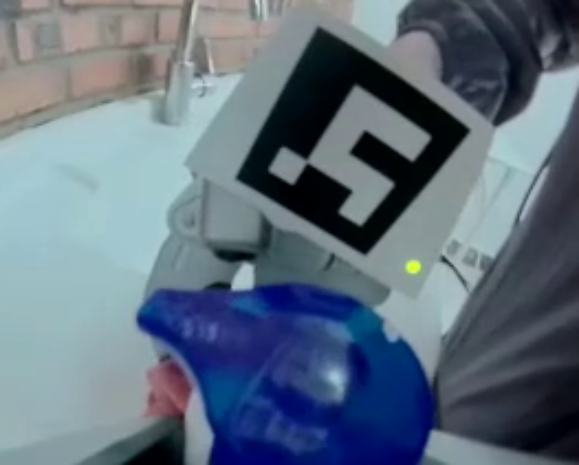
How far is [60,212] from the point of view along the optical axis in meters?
0.306

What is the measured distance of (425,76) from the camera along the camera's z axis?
3.37 inches

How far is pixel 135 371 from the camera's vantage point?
195 millimetres

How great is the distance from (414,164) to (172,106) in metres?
0.504

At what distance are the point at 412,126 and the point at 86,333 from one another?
241mm

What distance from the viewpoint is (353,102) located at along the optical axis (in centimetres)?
9.0

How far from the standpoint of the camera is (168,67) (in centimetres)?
47.9

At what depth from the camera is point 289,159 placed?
0.326 ft

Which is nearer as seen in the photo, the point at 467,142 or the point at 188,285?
the point at 467,142

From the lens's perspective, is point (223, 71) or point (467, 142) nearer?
point (467, 142)

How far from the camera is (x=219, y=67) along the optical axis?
70.5 centimetres

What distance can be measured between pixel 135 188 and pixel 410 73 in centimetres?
36.6

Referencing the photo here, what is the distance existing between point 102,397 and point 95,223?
0.202 m

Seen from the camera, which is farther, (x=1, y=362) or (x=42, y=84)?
(x=42, y=84)

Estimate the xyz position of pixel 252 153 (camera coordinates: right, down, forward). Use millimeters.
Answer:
(-11, -24, 100)

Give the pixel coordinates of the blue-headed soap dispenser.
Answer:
[291,397]

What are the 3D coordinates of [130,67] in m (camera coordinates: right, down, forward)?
(-0.247, -0.271, 0.473)

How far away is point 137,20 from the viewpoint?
442 millimetres
